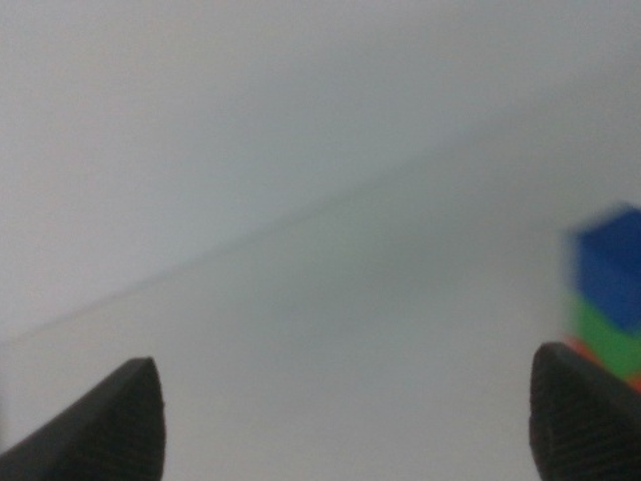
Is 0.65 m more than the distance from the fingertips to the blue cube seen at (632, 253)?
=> Yes.
